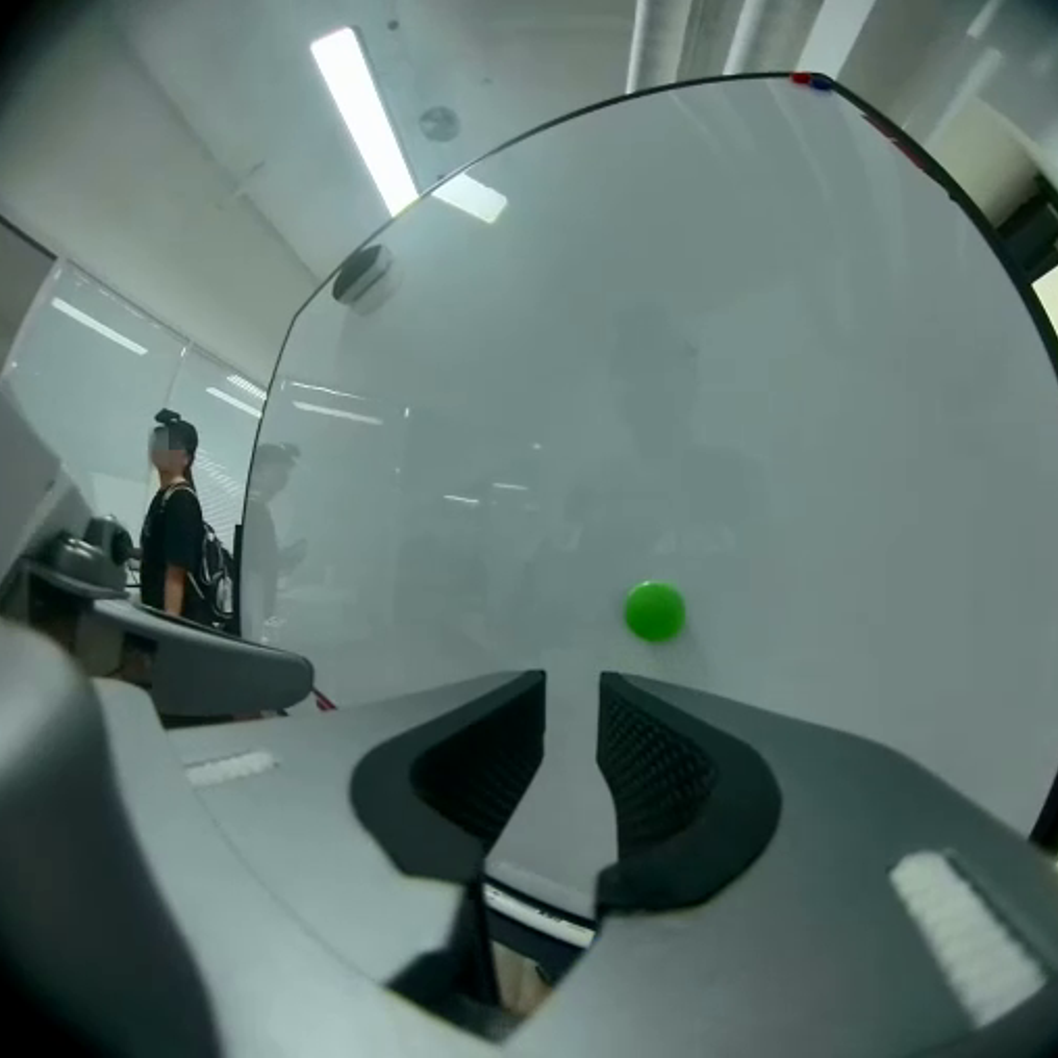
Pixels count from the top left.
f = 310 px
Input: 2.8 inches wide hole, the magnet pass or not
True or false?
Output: true
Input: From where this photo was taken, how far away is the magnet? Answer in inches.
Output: 5.9
